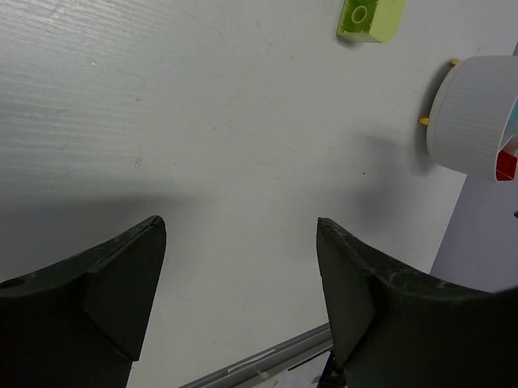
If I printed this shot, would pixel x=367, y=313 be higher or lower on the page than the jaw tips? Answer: In the shot, pixel x=367, y=313 appears lower than the jaw tips.
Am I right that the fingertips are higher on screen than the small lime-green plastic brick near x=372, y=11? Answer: No.
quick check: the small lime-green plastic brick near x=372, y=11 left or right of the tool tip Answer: Horizontally, the small lime-green plastic brick near x=372, y=11 is offset from the gripper to the right.
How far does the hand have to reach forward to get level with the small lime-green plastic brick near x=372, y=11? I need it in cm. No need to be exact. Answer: Measured along the approach axis, the fingertips are short of the small lime-green plastic brick near x=372, y=11 by 19cm.
